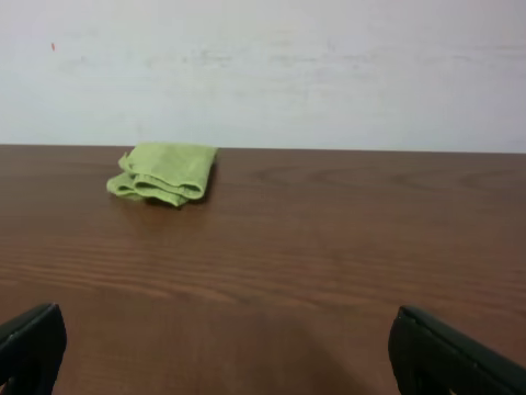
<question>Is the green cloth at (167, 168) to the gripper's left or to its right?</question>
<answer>left</answer>
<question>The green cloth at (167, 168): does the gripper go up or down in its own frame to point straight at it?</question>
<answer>down</answer>
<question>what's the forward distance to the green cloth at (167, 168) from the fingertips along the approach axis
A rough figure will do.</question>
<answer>~15in</answer>
